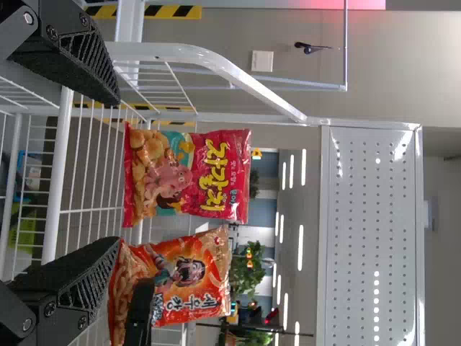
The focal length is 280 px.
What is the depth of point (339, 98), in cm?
152.9
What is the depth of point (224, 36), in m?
1.624
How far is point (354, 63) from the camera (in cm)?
154.8
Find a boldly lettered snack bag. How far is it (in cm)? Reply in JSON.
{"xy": [191, 173], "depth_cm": 46.6}
